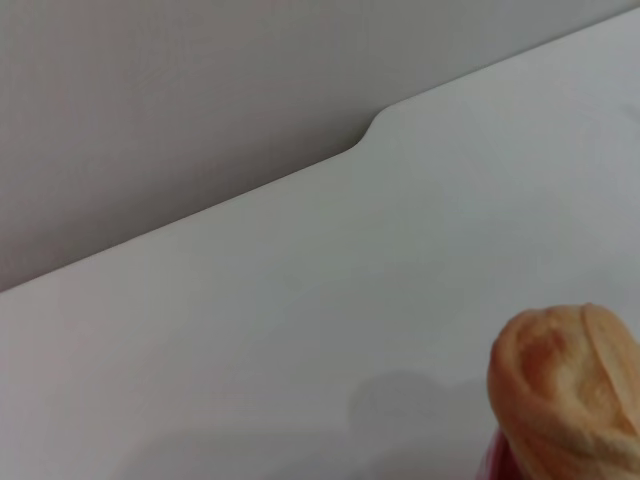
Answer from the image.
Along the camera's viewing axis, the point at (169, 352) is 12.2 inches out.
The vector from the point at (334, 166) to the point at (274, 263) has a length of 3.7 inches.
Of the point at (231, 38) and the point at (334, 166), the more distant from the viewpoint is the point at (334, 166).
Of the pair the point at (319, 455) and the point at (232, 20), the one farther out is the point at (232, 20).
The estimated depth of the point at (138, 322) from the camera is 12.6 inches.
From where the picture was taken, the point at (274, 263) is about 13.9 inches away.
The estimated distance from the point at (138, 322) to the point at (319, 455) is 4.6 inches.
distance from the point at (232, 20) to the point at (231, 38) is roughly 0.4 inches
